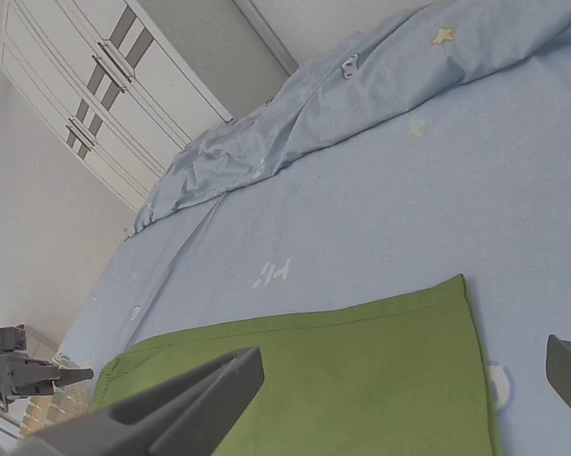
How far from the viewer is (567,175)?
145 millimetres

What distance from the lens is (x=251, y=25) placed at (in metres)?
1.416

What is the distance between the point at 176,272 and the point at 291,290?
0.330 metres

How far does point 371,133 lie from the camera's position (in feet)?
1.284

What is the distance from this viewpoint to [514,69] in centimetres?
25.8

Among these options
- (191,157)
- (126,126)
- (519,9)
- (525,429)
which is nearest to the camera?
(525,429)

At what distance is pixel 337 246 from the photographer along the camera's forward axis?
28.4 cm

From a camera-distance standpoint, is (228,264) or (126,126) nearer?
(228,264)

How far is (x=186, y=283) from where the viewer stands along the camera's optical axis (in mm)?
492

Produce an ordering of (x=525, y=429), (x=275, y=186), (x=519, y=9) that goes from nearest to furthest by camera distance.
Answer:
(x=525, y=429) < (x=519, y=9) < (x=275, y=186)

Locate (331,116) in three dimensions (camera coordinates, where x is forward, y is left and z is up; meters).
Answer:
(0.446, -0.063, 0.168)

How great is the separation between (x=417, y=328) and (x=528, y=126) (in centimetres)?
19.8

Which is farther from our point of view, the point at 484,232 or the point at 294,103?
the point at 294,103

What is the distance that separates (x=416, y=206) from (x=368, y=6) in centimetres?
130.5

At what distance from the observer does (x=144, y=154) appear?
175.7cm

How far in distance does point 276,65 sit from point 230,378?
1657 millimetres

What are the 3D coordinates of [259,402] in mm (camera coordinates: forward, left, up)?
(218, 26, -126)

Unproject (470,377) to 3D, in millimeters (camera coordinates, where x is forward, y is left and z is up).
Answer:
(129, -88, -80)

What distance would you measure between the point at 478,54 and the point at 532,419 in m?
0.372

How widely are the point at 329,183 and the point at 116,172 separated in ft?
6.933

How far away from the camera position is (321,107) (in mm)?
468

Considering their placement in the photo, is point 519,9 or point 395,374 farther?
point 519,9

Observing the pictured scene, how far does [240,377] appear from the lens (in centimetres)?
9.0
